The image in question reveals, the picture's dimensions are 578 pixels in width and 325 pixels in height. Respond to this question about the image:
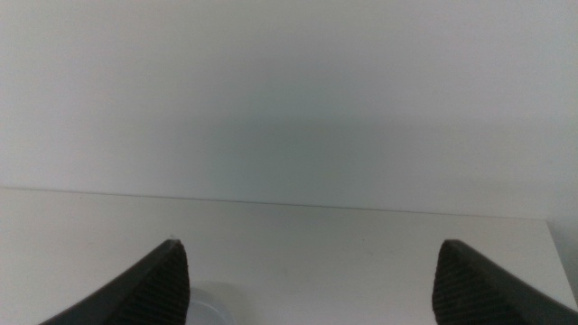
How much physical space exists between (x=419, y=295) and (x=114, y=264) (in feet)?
1.482

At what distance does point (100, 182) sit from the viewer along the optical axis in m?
0.799

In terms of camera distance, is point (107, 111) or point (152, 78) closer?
point (152, 78)

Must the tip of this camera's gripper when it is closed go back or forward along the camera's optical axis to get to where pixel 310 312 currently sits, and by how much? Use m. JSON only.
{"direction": "forward", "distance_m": 0.434}

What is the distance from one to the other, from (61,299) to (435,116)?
0.593 meters

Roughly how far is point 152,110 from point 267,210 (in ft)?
0.844

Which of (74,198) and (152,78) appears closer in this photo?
(152,78)

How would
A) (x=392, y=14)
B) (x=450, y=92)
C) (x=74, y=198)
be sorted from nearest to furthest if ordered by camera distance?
(x=392, y=14), (x=450, y=92), (x=74, y=198)

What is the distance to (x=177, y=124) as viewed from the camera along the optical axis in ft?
2.214

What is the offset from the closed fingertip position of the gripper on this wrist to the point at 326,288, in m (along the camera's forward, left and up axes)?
(0.462, -0.046, -0.148)

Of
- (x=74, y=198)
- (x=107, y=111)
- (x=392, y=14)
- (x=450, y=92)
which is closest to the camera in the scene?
(x=392, y=14)

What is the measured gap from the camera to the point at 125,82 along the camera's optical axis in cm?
64.8

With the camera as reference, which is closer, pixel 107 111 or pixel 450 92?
pixel 450 92

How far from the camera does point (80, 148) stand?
753 millimetres

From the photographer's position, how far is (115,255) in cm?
64.3

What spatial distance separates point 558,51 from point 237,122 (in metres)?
0.446

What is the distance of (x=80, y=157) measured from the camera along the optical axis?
30.21 inches

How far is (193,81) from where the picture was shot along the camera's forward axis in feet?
2.046

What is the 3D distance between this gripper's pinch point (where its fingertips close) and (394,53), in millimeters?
484

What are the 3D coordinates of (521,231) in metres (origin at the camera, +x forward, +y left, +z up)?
(0.637, -0.360, -0.109)

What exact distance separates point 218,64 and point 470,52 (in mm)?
346

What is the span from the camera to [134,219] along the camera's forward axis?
0.702 meters

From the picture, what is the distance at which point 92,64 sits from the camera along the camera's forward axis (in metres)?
0.641

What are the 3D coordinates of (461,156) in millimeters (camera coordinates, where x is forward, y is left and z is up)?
(611, -257, 7)

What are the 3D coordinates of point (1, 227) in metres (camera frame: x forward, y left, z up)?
(0.709, 0.499, -0.114)

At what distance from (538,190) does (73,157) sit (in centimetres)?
79.6

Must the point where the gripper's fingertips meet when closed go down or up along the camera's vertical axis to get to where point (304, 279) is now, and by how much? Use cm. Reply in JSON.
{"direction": "down", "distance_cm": 14.0}
